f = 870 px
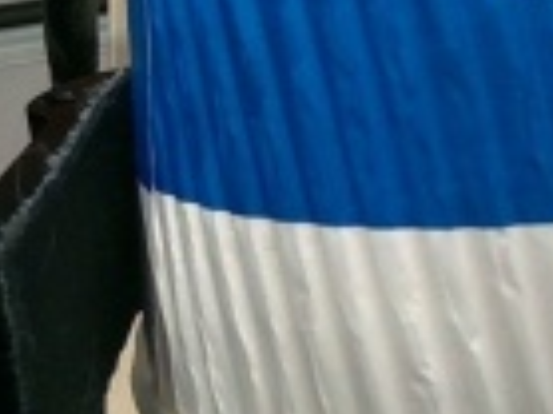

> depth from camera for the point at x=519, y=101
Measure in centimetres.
7.2 cm
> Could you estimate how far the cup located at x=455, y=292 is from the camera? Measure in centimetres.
7.6 cm
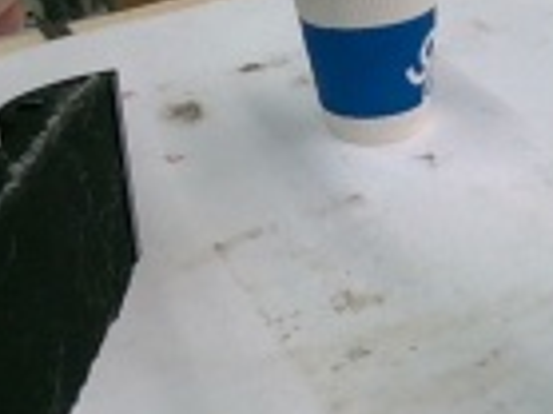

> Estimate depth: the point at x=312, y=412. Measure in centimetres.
30.5 cm
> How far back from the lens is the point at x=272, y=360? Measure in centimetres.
33.0 cm
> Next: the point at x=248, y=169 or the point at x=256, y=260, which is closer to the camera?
The point at x=256, y=260
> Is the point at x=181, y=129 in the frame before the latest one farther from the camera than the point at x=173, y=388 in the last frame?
No
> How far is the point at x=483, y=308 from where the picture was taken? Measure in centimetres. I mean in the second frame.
33.6 cm
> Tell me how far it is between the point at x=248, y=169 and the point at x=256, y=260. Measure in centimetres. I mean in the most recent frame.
8.1 cm
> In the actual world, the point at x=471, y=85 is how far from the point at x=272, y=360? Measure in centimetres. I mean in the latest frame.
24.5 cm
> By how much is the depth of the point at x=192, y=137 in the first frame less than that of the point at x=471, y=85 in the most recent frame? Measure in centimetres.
42.0 cm
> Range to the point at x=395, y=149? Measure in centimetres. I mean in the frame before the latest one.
7.5 cm
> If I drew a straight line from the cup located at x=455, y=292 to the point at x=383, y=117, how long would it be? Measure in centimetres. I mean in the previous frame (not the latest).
1.7 cm
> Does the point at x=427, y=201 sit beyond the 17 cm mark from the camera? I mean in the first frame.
No
